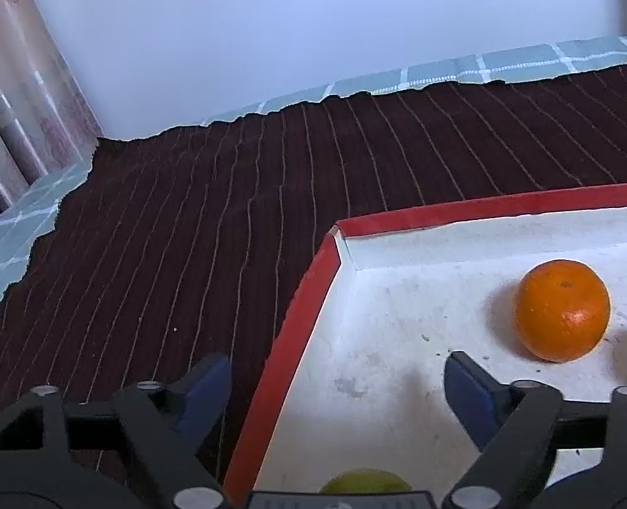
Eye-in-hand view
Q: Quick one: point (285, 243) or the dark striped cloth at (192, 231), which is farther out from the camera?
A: dark striped cloth at (192, 231)
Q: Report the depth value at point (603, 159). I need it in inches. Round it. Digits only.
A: 11
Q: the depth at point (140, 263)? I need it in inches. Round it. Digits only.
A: 14
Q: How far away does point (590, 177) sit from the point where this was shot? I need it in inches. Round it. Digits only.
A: 10
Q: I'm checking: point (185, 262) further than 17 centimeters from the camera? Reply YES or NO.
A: YES.
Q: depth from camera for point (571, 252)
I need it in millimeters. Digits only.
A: 216
